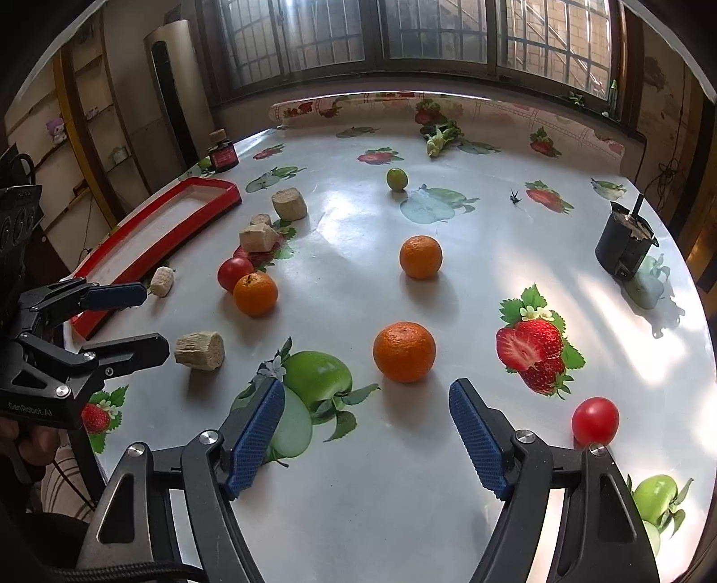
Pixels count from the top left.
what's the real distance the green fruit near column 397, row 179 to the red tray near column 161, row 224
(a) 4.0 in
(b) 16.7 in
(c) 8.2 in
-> (b) 16.7 in
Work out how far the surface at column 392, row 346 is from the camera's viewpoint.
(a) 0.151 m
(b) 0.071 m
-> (a) 0.151 m
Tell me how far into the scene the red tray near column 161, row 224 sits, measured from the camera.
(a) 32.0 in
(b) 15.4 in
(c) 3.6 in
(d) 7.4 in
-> (b) 15.4 in
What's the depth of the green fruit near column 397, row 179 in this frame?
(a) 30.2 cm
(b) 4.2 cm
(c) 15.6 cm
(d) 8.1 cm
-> (a) 30.2 cm
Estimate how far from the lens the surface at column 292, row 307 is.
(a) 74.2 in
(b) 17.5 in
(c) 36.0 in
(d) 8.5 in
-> (d) 8.5 in
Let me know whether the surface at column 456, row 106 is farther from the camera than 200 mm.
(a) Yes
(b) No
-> (a) Yes
